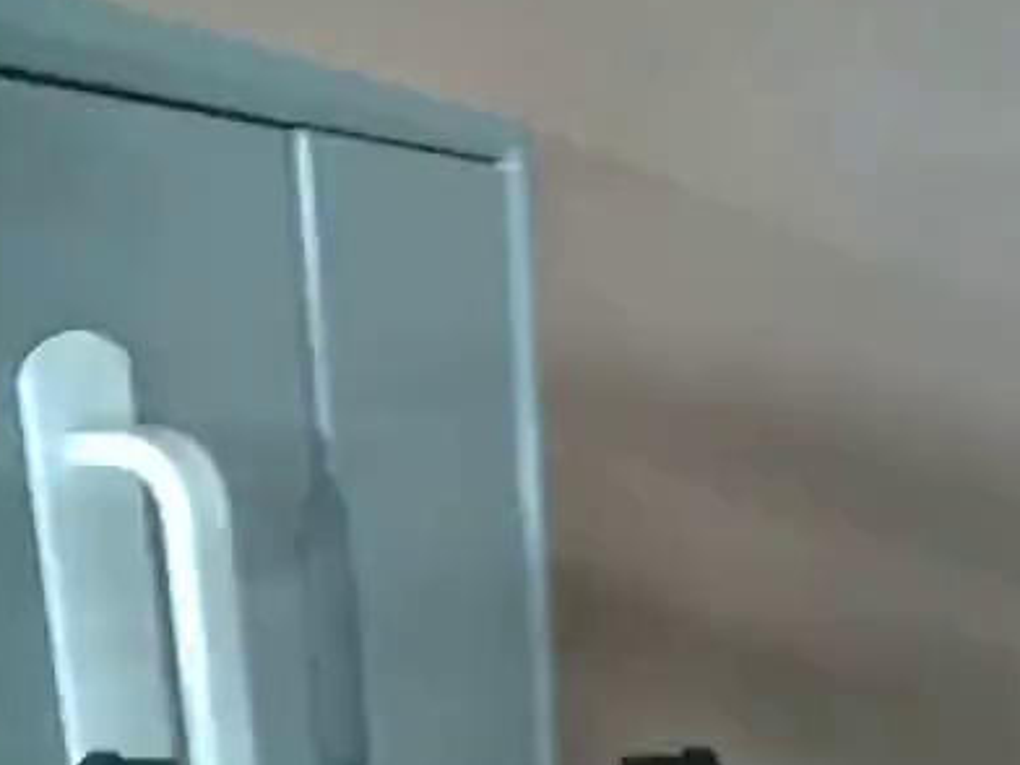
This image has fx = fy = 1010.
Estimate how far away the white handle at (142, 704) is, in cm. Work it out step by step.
Real span ~ 4.0 cm
Edge pixels: (63, 715), (251, 690)
Apparent span = sqrt((251 - 63)**2 + (715 - 690)**2) = 190 px
Depth = focal length * real span / apparent span = 1010 * 4.0 / 190 = 21.3 cm
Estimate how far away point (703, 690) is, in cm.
43.3
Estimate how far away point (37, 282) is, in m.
0.21
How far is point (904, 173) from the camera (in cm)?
36.7
